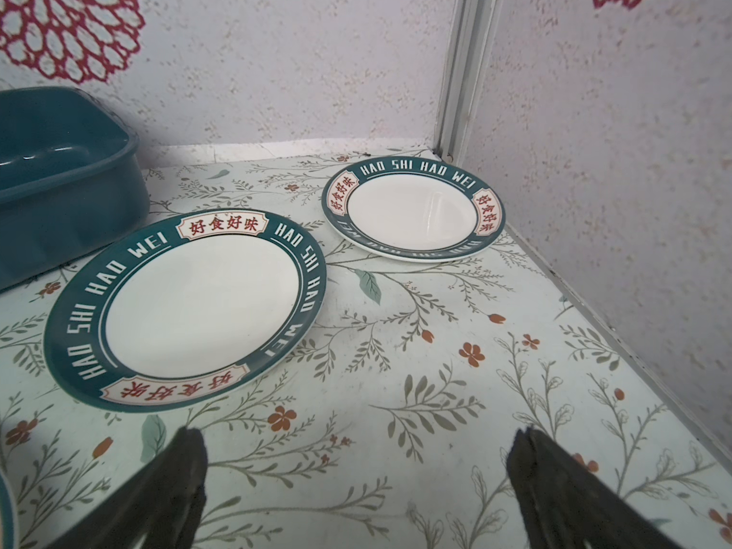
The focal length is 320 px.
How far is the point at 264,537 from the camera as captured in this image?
5.88 inches

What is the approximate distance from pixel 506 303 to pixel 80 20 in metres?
0.494

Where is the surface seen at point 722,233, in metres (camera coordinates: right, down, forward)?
(0.240, -0.026, 0.215)

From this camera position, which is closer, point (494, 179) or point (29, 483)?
point (29, 483)

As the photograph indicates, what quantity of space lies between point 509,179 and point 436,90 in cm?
17.3

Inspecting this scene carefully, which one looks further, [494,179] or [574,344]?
[494,179]

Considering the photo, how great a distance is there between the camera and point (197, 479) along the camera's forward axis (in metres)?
0.093

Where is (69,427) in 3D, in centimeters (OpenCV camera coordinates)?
(-16.3, 7.9, 17.9)

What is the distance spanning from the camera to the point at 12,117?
341 millimetres

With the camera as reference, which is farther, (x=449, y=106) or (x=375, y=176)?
(x=449, y=106)

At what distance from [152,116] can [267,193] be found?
0.192 metres

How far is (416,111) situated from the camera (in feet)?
1.573

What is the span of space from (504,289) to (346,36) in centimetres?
34.9

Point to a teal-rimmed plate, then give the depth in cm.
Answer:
[193,309], 23.8 cm

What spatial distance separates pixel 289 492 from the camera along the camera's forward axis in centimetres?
16.2

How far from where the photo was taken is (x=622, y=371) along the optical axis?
0.705ft

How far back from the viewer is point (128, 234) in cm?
28.3

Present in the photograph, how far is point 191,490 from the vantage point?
90 mm
